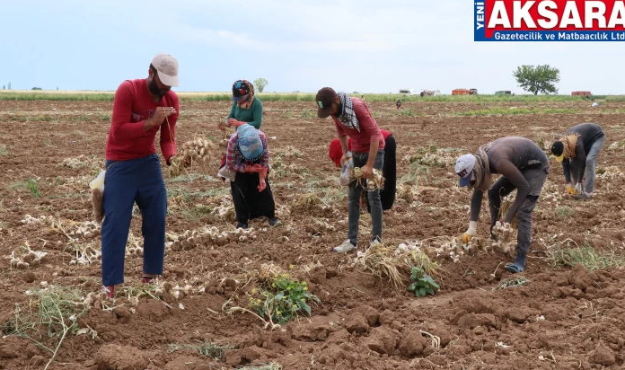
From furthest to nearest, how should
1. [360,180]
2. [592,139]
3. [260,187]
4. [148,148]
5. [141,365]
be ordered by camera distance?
[592,139] > [260,187] > [360,180] > [148,148] > [141,365]

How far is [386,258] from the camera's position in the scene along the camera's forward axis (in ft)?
17.3

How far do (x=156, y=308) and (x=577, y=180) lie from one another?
662cm

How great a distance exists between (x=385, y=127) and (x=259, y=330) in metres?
17.9

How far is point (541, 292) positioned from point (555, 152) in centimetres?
363

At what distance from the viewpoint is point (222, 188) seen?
9504mm

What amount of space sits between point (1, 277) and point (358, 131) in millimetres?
3471

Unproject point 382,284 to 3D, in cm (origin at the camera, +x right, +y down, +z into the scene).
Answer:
(62, 88, 526)

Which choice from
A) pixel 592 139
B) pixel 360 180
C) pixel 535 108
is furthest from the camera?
pixel 535 108

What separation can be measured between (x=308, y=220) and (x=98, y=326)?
3544 mm

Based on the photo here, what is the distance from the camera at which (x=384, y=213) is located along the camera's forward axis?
25.9 feet

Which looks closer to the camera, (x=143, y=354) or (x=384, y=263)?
(x=143, y=354)

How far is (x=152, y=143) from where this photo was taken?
4.53m

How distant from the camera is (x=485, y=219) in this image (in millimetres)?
7377

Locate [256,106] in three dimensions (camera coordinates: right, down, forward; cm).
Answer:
(-63, -88, 673)

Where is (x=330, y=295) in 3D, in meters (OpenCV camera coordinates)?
(0.15, 0.92, 4.96)

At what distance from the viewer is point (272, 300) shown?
4652 millimetres

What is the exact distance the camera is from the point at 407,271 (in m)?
5.35

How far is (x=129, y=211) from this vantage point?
14.9 ft

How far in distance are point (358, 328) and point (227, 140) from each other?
369 centimetres

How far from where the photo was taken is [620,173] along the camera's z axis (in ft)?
33.0

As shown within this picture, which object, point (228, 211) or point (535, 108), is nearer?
point (228, 211)

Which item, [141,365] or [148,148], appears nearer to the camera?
[141,365]
